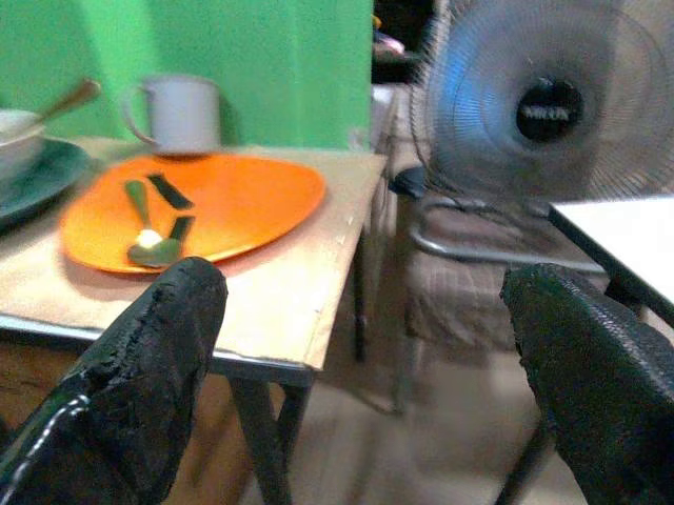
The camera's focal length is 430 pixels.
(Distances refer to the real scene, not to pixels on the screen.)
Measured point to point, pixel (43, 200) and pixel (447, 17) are 58.2cm apart.
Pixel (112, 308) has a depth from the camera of 26.7cm.
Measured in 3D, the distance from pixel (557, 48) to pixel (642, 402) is 67.3cm.
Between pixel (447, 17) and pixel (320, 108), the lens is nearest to pixel (320, 108).
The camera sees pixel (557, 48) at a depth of 59.7cm.
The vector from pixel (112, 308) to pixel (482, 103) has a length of 59.3cm.
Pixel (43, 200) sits 35.0cm from the camera.
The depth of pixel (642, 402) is 5.9cm.
